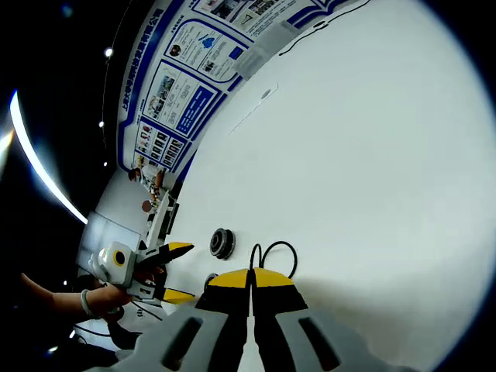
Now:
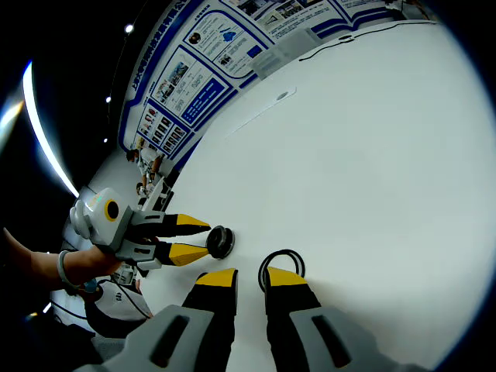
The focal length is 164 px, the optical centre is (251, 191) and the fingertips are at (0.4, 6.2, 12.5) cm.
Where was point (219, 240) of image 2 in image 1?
[221, 242]
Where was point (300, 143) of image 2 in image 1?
[287, 137]
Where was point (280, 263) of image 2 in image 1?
[275, 256]
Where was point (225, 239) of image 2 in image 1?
[226, 240]
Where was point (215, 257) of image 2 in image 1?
[220, 258]
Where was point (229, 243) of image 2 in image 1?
[231, 243]
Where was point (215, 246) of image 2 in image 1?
[218, 248]
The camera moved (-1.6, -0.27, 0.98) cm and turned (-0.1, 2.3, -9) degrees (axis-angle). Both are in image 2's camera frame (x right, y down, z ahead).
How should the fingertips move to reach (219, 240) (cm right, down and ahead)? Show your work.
In image 1: (221, 242)
Lens distortion: too large to triangulate
Estimated depth ≈ 19.4 cm
Right of the camera ≈ -3.9 cm
Down from the camera ≈ 6.1 cm
From the fingertips = (right, down, depth) - fingertips = (-3.9, 6.1, 19.4) - (0.4, 6.2, 12.5) = (-4.3, -0.1, 6.9) cm
Between the fingers? no
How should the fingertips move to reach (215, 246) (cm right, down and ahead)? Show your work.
In image 1: (218, 248)
Lens distortion: too large to triangulate
Estimated depth ≈ 19.2 cm
Right of the camera ≈ -4.4 cm
Down from the camera ≈ 6.8 cm
From the fingertips = (right, down, depth) - fingertips = (-4.4, 6.8, 19.2) - (0.4, 6.2, 12.5) = (-4.8, 0.6, 6.7) cm
Between the fingers? no
